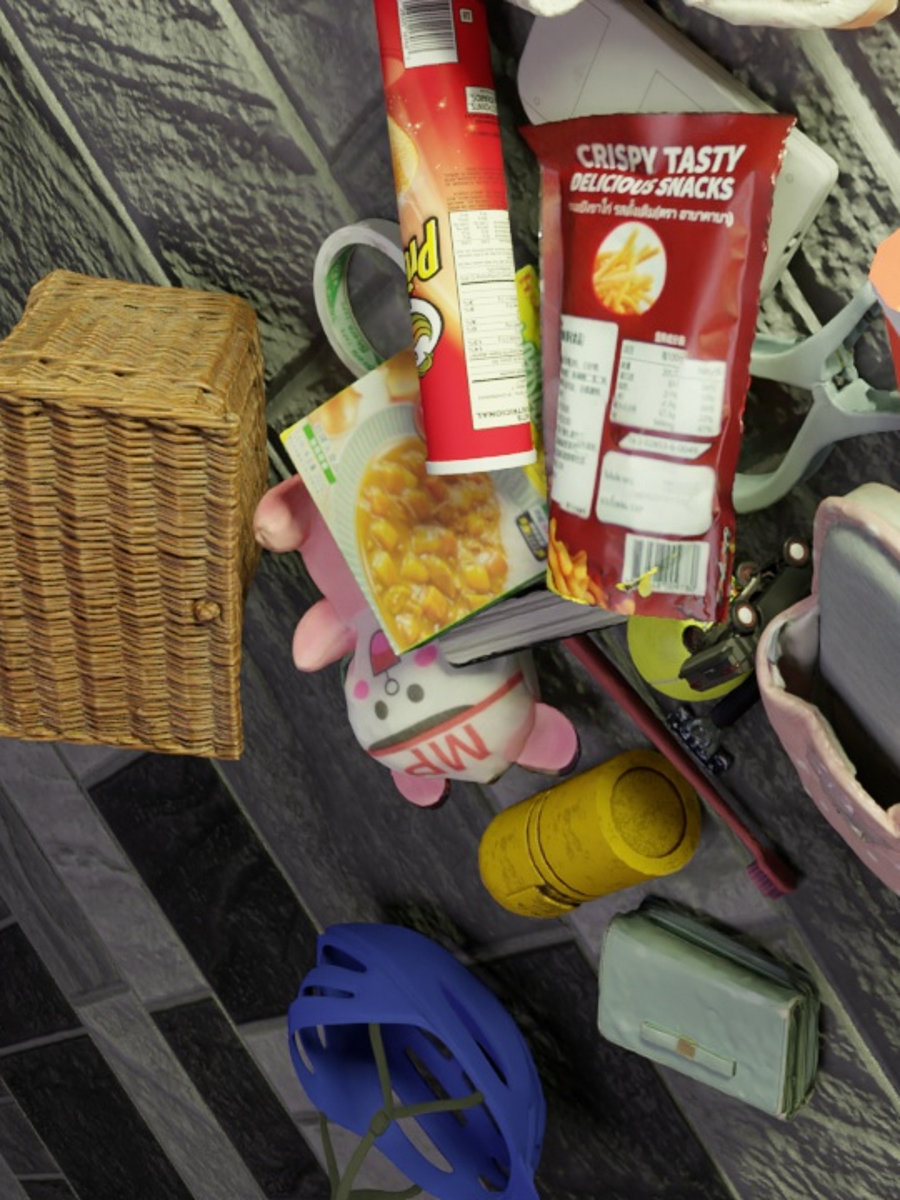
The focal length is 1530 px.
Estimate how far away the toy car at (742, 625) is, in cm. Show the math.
Edges: (789, 538), (703, 692)
Actual size across the line of sight ≈ 7.9 cm
Size in the image = √((789 − 703)² + (692 − 538)²) = 176 px
Distance = focal length × actual size ÷ size in the image = 1530 × 7.9 ÷ 176 = 68.7 cm
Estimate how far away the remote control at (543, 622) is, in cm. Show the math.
Edges: (443, 660), (620, 614)
Actual size across the line of sight ≈ 9.4 cm
Size in the image = √((620 − 443)² + (660 − 614)²) = 183 px
Distance = focal length × actual size ÷ size in the image = 1530 × 9.4 ÷ 183 = 78.6 cm
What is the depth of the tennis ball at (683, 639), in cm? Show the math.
Edges: (627, 645), (754, 645)
Actual size across the line of sight ≈ 6.1 cm
Size in the image = 754 − 627 = 127 px
Distance = focal length × actual size ÷ size in the image = 1530 × 6.1 ÷ 127 = 73.5 cm
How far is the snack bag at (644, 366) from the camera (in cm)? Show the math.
Edges: (657, 115), (657, 618)
Actual size across the line of sight ≈ 21.4 cm
Size in the image = 618 − 115 = 503 px
Distance = focal length × actual size ÷ size in the image = 1530 × 21.4 ÷ 503 = 65.1 cm
